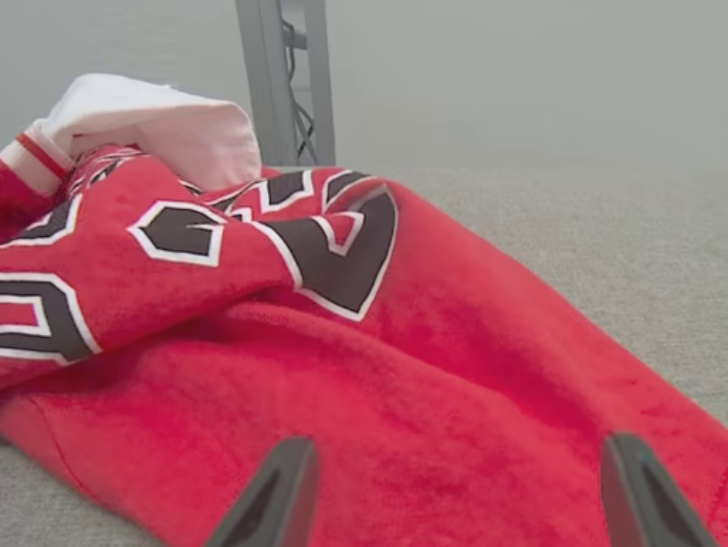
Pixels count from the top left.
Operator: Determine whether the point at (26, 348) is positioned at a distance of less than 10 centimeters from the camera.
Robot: No
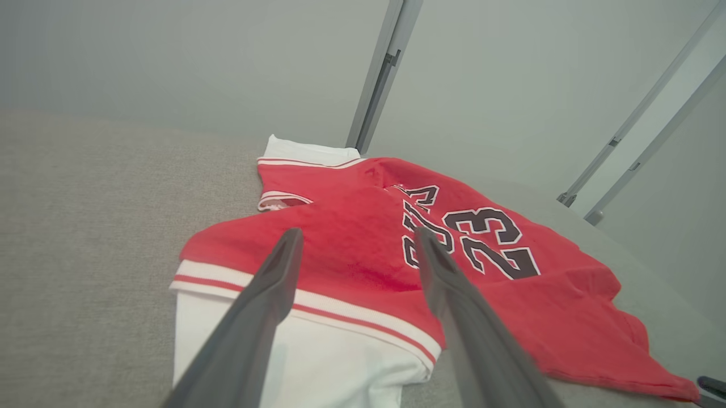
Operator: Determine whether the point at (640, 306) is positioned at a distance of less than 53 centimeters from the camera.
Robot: Yes
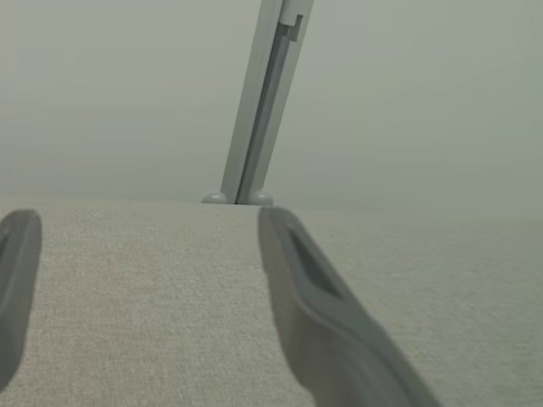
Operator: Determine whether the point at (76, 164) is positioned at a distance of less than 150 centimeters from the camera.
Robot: Yes
